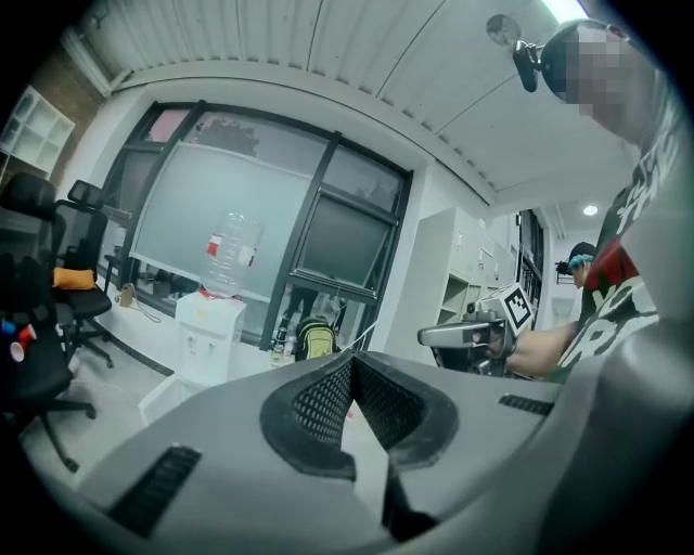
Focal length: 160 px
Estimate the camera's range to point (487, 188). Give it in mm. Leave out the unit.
1601

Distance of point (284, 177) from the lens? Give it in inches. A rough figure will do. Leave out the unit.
53

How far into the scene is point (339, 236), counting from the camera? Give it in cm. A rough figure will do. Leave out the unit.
158

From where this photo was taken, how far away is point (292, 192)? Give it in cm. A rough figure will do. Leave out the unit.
138

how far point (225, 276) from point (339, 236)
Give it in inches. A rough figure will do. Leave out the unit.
44

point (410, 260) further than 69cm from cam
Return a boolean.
True

